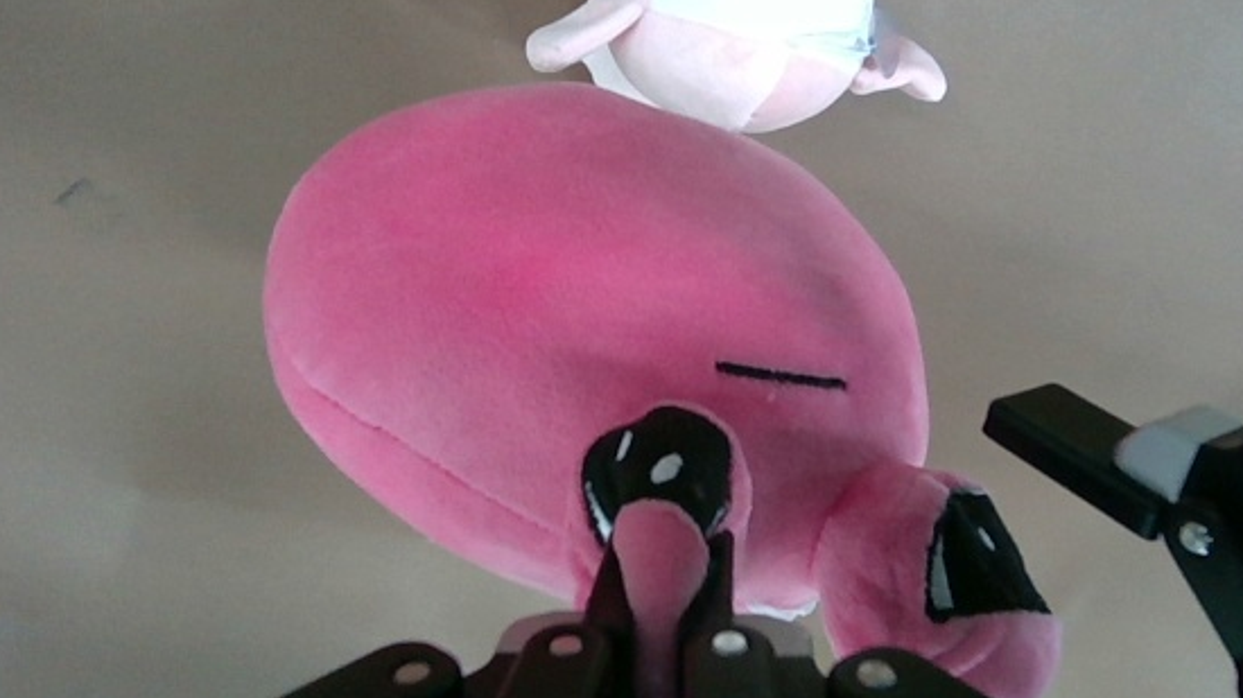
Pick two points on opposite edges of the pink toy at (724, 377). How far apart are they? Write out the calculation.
Real span ≈ 11.0 cm
Opposite edges: (535, 586), (860, 228)
Span in the image = √((860 - 535)² + (586 - 228)²) = 484 px
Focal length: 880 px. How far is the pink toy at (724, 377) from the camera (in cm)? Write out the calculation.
Depth = focal length · real span / span in the image = 880 · 11.0 / 484 = 20.0 cm
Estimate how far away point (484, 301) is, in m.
0.189
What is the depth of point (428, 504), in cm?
18.3
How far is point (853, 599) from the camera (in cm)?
17.6
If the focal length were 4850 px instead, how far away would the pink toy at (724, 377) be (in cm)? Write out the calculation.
Depth = focal length · real span / span in the image = 4850 · 11.0 / 484 = 110.2 cm
